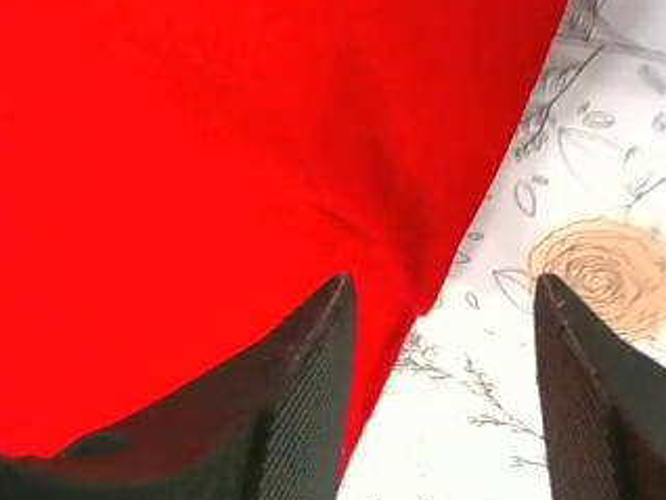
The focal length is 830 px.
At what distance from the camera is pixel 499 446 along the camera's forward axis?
0.254 m

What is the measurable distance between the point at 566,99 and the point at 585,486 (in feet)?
0.381

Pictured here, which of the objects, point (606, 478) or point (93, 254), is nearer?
point (606, 478)

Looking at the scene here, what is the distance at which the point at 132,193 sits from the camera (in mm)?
248

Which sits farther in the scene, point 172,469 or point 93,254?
point 93,254

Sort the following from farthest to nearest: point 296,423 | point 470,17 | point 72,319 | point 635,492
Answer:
point 72,319, point 470,17, point 296,423, point 635,492

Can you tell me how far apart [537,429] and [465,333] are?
0.130 feet

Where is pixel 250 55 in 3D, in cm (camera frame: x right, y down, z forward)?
(-2.0, -4.9, 20.7)

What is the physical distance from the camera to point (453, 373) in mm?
244

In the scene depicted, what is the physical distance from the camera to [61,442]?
333mm

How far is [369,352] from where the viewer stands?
0.823 feet

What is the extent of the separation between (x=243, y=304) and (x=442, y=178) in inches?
3.21

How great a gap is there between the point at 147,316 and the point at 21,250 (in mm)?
46

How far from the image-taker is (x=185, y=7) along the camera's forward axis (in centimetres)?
20.6

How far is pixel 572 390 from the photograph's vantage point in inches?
3.79

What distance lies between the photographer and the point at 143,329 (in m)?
0.281

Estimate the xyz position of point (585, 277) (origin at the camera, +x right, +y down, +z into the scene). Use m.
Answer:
(0.066, 0.007, 0.209)

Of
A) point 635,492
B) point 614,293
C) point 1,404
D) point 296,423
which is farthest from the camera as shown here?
point 1,404

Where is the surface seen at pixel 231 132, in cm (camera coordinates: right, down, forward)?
(-2.6, -3.1, 22.3)

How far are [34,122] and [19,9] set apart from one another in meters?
0.034

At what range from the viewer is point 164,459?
0.073 metres

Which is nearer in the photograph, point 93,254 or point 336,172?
point 336,172
